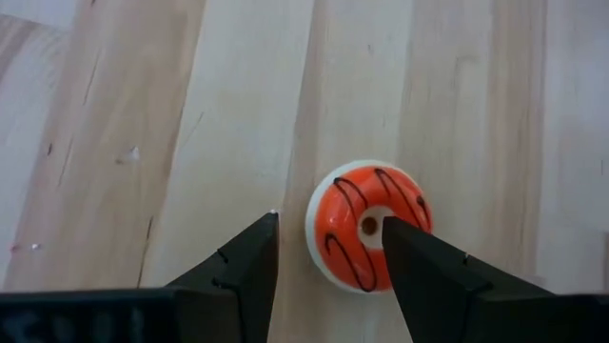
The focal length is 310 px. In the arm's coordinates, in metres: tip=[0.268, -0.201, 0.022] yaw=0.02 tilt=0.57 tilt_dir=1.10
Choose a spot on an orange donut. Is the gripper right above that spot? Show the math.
Orange donut: pixel (366, 191)
Spot straight below the gripper: (335, 227)
Offset right in the picture: about 0.009 m
Offset up in the picture: about 0.012 m
Picture right, in the arm's axes = (cos(yaw), sin(yaw)) = (cos(0.02), sin(0.02)) = (1.000, 0.020)
Picture up, in the arm's axes = (-sin(yaw), cos(yaw)) = (-0.020, 1.000)
Move = offset right * picture right + offset up * picture up = 0.009 * (1.000, 0.020) + 0.012 * (-0.020, 1.000) = (0.009, 0.012) m
Target = tip + move = (0.268, -0.201) + (0.009, 0.012) = (0.277, -0.189) m
Distance to move = sqrt(0.009^2 + 0.012^2) = 0.015 m
Lined up (within 0.02 m)? 0.015 < 0.02, so yes
